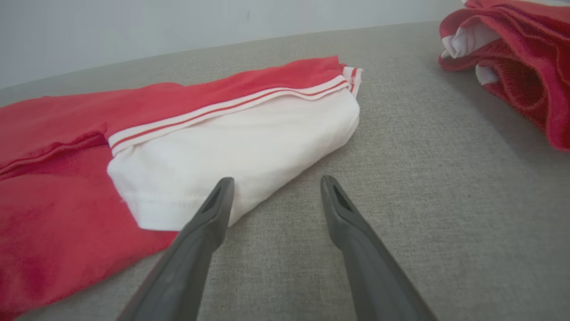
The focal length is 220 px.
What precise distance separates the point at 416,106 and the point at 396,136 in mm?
37

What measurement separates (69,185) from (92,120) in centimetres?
6.4

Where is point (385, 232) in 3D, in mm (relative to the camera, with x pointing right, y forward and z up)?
(48, 103, -35)

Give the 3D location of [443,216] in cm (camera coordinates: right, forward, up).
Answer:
(7.7, 10.4, -2.8)

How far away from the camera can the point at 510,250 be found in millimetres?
92

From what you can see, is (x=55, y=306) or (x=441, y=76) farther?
(x=441, y=76)

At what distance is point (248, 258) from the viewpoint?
10.2 centimetres

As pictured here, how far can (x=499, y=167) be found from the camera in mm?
116

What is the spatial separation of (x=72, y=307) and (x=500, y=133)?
251 millimetres

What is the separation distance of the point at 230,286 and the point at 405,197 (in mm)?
96

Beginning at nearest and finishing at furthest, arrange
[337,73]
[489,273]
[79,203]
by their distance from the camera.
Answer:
1. [489,273]
2. [79,203]
3. [337,73]

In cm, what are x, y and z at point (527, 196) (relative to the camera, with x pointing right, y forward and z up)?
(12.4, 10.5, -1.9)

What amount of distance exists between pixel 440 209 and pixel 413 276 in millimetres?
37

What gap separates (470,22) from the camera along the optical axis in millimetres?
136

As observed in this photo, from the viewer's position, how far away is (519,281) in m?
0.086

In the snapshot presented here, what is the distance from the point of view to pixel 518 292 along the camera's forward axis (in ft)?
0.274

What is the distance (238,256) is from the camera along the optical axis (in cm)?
10.3

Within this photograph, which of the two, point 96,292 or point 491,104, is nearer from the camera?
point 96,292

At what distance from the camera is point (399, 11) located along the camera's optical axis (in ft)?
1.299

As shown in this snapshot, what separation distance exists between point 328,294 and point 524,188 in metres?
0.115

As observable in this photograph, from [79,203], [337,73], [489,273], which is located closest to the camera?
[489,273]

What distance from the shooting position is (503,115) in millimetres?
141

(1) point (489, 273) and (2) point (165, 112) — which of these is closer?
(1) point (489, 273)
